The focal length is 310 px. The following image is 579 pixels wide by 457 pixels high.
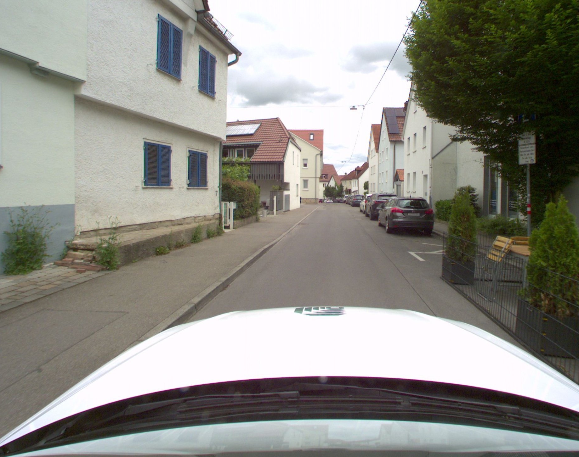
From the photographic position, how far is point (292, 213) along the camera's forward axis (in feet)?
71.7

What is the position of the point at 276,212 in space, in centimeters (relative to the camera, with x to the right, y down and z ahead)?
(-83, -116, 2108)

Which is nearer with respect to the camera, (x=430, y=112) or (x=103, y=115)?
(x=103, y=115)

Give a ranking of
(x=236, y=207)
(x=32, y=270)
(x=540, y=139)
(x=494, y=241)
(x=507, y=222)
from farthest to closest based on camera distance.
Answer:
(x=236, y=207), (x=507, y=222), (x=540, y=139), (x=32, y=270), (x=494, y=241)

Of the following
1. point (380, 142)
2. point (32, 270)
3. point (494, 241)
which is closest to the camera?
point (494, 241)

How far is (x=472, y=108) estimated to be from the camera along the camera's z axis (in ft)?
22.0

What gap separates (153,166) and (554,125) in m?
9.65

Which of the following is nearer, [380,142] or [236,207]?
[236,207]

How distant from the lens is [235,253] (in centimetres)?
737

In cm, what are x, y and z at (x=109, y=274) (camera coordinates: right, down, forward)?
(-297, 72, 547)

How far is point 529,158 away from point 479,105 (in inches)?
91.7

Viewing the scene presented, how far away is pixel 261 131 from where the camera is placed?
87.4ft

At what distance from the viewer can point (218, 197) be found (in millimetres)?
10521

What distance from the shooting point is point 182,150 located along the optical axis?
8.70m

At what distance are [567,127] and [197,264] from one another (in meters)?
8.60

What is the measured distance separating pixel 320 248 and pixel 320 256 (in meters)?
1.09

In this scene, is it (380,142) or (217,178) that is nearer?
(217,178)

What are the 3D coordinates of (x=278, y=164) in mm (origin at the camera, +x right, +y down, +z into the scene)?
(-775, -4752, 22646)

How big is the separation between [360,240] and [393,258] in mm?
2863

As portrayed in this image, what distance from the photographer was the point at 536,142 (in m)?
7.46

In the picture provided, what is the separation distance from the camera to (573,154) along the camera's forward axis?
7303 mm

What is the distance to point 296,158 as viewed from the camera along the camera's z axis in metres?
27.2

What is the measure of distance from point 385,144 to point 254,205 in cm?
2717
